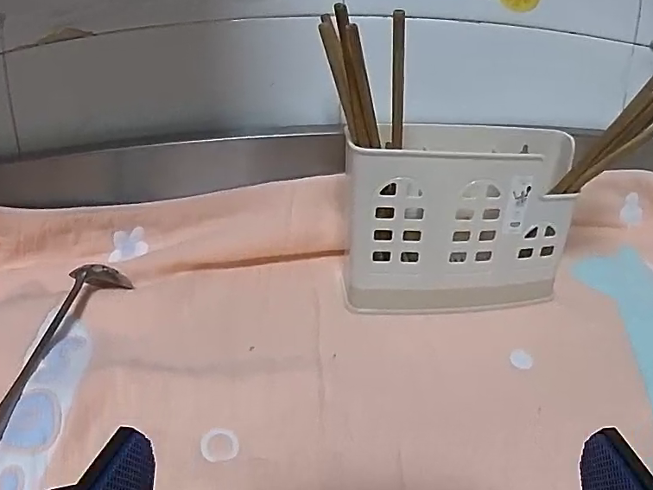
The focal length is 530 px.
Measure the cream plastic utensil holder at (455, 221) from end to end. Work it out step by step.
True size ≈ 15.6 cm
Endpoints: (460, 310), (462, 126)
Size in pixels = √((462 − 460)² + (310 − 126)²) = 184 px
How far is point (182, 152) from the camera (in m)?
0.460
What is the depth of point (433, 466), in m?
0.315
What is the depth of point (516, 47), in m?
0.489
